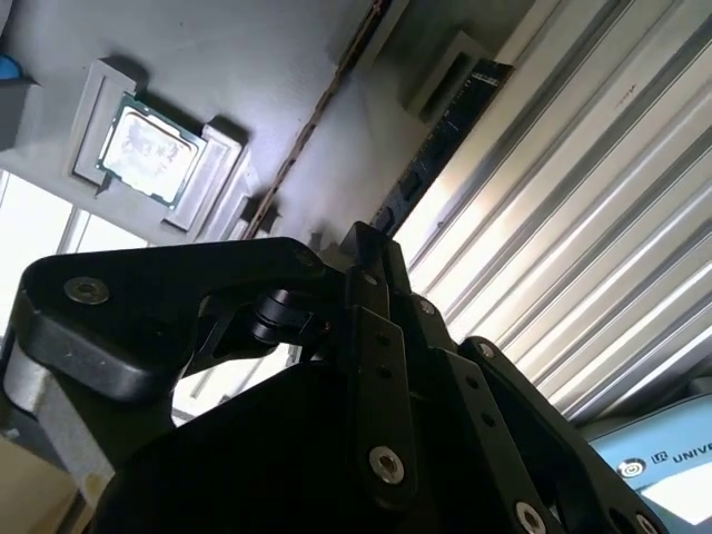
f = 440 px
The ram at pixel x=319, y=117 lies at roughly 19.2 centimetres from the camera.
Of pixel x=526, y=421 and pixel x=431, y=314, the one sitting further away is pixel x=431, y=314.
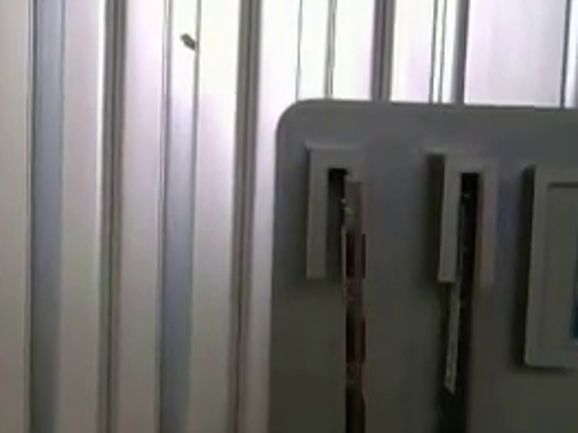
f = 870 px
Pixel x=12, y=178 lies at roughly 25.8 centimetres from the camera.
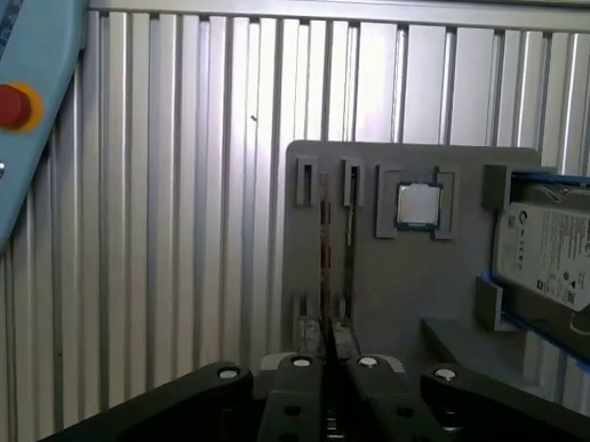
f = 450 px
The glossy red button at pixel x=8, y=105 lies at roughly 30.3 centimetres from the camera.
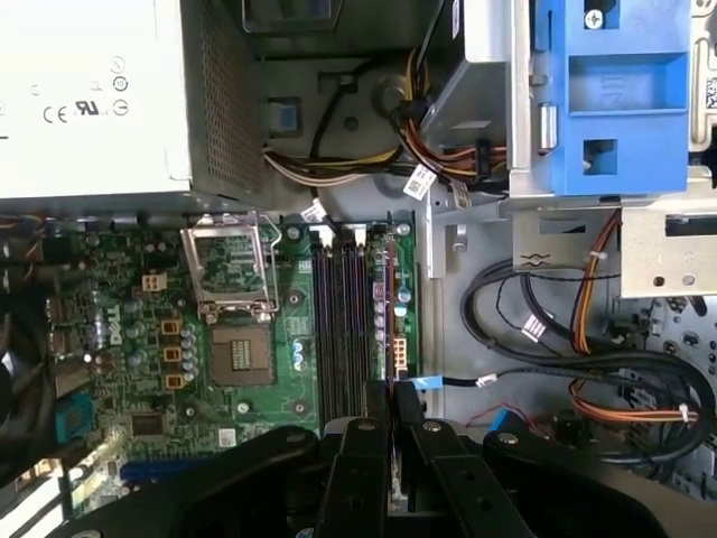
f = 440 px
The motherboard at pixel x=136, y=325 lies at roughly 29.1 centimetres from the camera.
